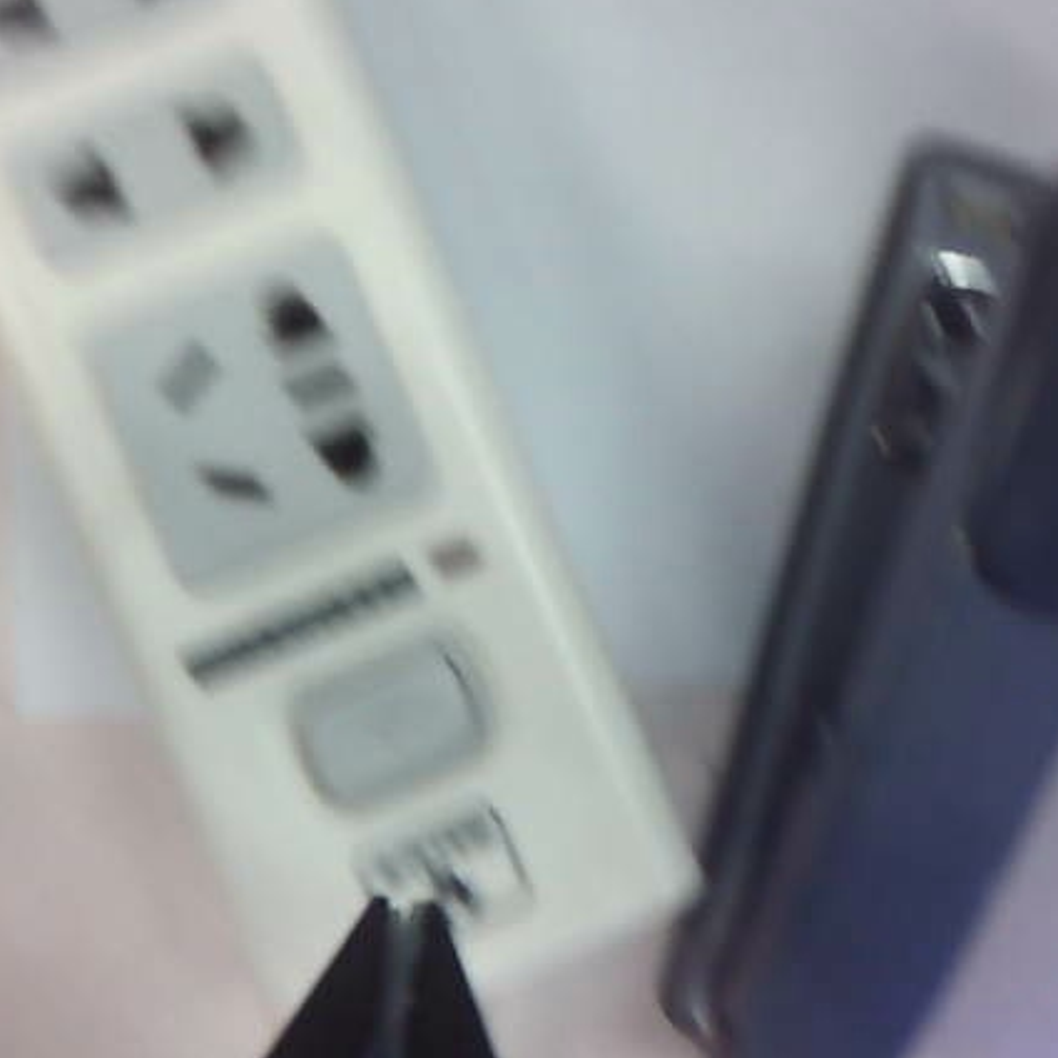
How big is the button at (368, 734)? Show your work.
Real size ≈ 2.1 cm
Opposite edges: (307, 760), (468, 693)
Size in pixels = √((468 - 307)² + (760 - 693)²) = 174 px
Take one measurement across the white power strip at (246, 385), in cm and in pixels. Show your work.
Real size ≈ 5.2 cm
Opposite edges: (56, 465), (451, 300)
Size in pixels = √((451 - 56)² + (465 - 300)²) = 428 px
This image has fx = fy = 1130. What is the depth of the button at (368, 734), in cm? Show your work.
Distance = focal length × real size / size in pixels = 1130 × 2.1 / 174 = 13.6 cm
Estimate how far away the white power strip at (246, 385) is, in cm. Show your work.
Distance = focal length × real size / size in pixels = 1130 × 5.2 / 428 = 13.7 cm
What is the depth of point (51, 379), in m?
0.138
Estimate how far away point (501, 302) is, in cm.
17.4
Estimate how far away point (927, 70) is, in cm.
17.6
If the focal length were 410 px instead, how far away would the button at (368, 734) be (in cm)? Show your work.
Distance = focal length × real size / size in pixels = 410 × 2.1 / 174 = 4.9 cm
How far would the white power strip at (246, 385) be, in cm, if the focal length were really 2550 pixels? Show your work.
Distance = focal length × real size / size in pixels = 2550 × 5.2 / 428 = 31.0 cm
